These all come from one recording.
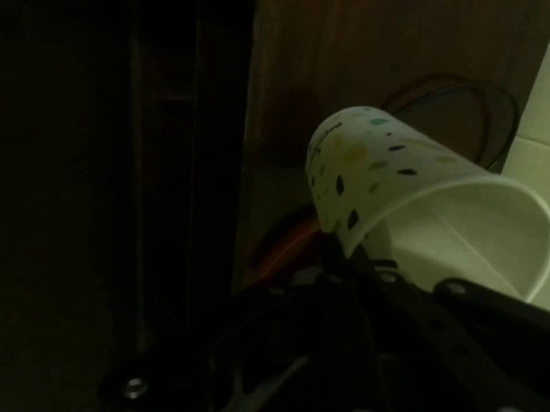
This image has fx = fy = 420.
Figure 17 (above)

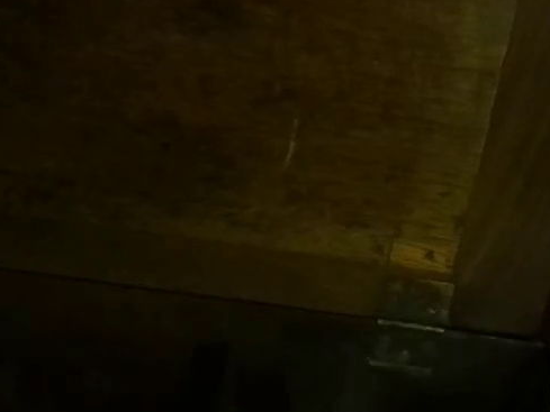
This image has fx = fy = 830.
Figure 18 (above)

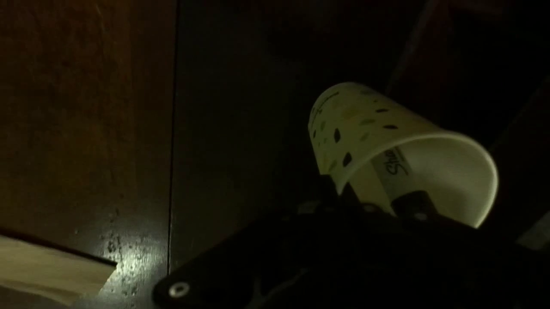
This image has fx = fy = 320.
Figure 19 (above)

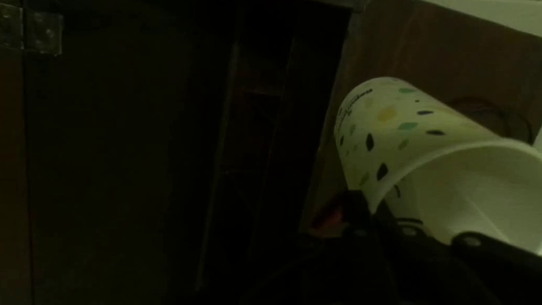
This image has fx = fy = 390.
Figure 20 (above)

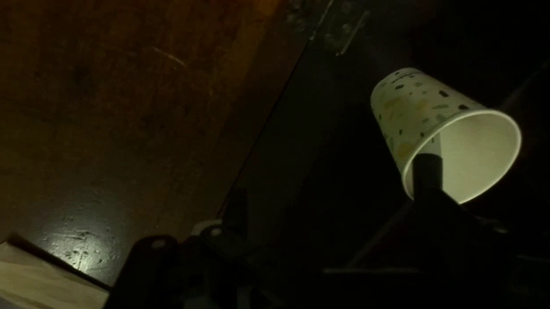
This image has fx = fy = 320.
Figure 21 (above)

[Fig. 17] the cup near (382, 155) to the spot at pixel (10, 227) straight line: 41.9 centimeters
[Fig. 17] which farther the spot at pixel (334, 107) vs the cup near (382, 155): The spot at pixel (334, 107)
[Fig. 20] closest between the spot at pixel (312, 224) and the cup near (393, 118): The cup near (393, 118)
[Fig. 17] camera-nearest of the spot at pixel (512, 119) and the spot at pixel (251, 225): The spot at pixel (251, 225)
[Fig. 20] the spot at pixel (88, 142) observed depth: 48.8 centimeters
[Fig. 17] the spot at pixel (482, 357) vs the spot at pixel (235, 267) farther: The spot at pixel (235, 267)
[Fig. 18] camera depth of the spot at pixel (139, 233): 48.5 centimeters
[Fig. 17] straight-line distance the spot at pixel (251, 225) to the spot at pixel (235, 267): 3.3 centimeters
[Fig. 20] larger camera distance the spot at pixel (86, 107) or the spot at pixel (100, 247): The spot at pixel (100, 247)
